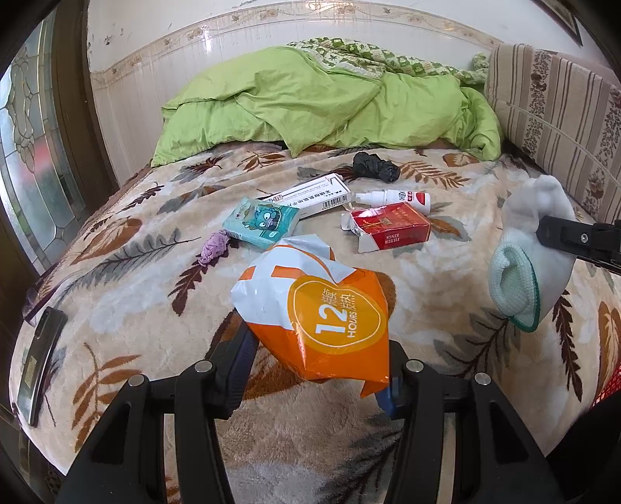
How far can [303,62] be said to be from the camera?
501mm

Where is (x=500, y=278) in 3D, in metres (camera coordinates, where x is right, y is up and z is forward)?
(0.110, -0.012, 0.104)

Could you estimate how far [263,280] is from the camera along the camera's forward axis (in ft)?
0.30

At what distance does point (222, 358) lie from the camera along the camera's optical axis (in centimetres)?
8.1

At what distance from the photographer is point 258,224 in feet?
0.82

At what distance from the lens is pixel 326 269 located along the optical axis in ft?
0.32

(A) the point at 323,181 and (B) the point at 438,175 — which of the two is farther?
(B) the point at 438,175

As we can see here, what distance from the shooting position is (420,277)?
0.643 feet

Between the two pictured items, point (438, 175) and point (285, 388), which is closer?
point (285, 388)

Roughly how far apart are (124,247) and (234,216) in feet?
0.55

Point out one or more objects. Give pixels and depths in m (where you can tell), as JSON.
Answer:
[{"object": "teal tissue pack", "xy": [262, 223], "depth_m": 0.251}, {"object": "purple scrap", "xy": [214, 248], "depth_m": 0.228}, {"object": "black wad", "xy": [375, 167], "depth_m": 0.368}, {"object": "green duvet", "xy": [322, 105], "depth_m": 0.480}, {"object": "dark phone", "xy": [39, 357]}, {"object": "white spray bottle", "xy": [392, 198], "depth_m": 0.278}]

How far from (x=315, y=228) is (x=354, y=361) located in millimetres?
212

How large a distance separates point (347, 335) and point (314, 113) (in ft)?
1.82

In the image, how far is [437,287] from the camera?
0.18 metres

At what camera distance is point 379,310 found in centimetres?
8.3

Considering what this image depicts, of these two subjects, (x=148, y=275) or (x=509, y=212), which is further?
(x=148, y=275)

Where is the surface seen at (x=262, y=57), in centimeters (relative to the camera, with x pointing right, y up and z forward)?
(-13.3, 57.0, 49.1)

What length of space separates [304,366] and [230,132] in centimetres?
59.3
